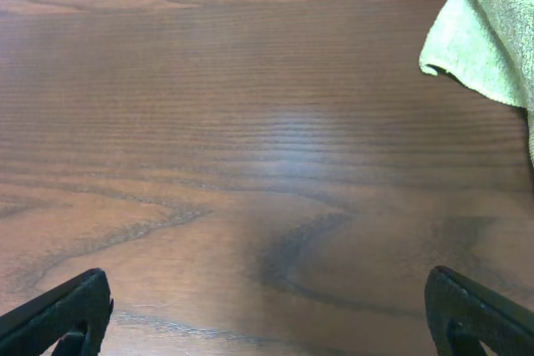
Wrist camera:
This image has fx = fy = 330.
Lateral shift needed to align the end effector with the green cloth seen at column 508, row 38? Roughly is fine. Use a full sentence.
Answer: The lateral shift required before the jaws line up with the green cloth seen at column 508, row 38 is 14 centimeters to the right.
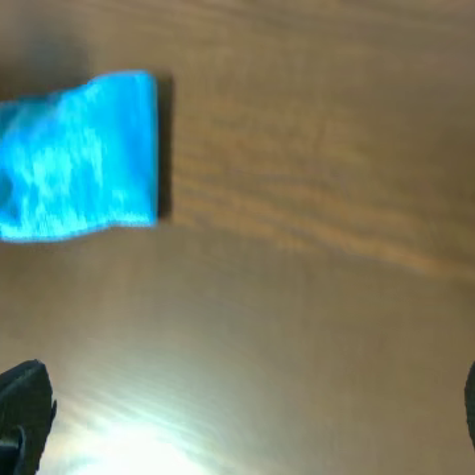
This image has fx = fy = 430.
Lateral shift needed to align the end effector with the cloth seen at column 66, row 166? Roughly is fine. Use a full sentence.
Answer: The lateral shift required before the jaws line up with the cloth seen at column 66, row 166 is 15 centimeters to the left.
